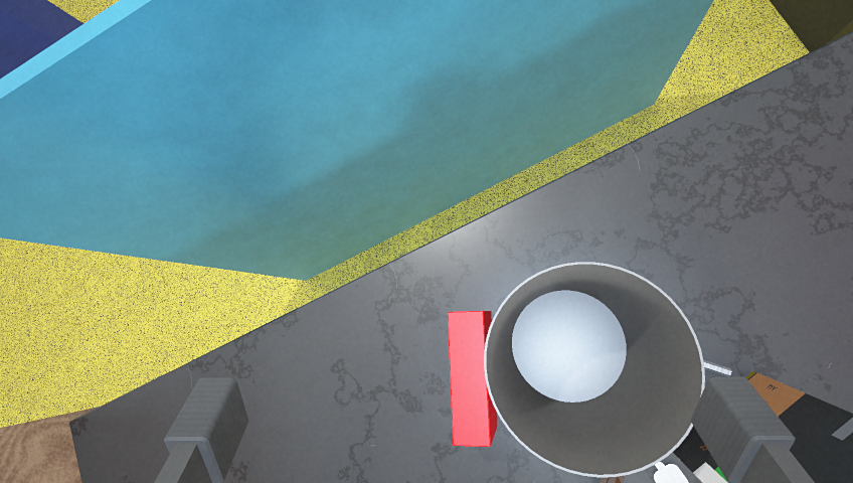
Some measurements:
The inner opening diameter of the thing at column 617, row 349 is 12 cm.
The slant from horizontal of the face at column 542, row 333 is 0°.
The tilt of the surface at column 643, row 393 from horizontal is 87°.
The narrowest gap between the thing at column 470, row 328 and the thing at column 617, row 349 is 1 cm.
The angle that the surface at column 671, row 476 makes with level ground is 0°.
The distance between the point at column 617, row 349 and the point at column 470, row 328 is 15 cm.
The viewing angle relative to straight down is 16°.
